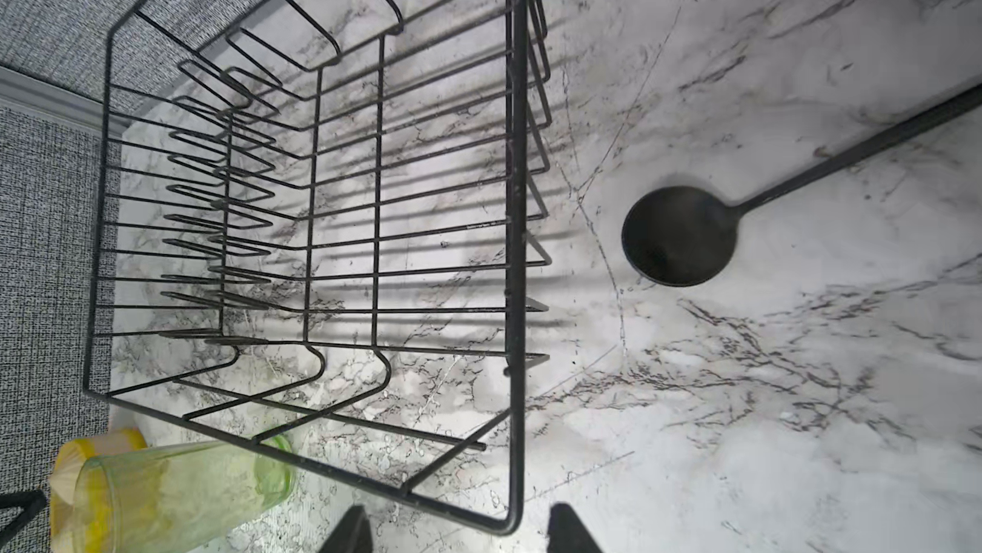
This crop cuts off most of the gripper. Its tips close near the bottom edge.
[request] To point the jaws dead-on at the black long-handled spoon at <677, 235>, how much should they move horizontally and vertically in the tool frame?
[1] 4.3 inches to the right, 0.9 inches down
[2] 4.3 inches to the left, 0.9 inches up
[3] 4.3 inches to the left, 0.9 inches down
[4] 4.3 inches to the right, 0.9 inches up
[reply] 4
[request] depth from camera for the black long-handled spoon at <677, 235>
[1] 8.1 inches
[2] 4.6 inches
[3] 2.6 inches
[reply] 1
